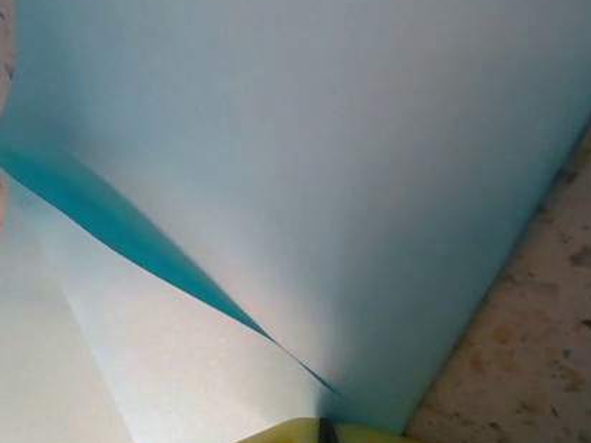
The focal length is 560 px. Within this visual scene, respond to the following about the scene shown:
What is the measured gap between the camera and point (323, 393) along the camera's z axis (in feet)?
0.290

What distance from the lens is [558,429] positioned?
6.7 centimetres

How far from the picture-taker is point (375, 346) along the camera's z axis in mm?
79

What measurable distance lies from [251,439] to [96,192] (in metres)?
0.055

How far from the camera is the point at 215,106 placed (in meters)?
0.083

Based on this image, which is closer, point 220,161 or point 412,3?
point 412,3

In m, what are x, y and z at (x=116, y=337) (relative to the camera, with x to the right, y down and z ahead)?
(-0.037, 0.024, 0.119)

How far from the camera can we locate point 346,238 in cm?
7.6

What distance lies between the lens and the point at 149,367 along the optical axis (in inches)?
4.54

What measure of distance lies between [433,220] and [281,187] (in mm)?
23

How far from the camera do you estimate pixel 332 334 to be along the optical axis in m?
0.084

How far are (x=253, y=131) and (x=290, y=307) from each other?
0.027 meters

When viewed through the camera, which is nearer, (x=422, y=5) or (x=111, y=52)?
(x=422, y=5)

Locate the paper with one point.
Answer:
(350, 103)

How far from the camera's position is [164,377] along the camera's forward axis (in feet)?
0.371

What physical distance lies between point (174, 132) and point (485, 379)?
58mm

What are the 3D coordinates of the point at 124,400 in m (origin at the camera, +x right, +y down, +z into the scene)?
(-0.038, 0.040, 0.126)
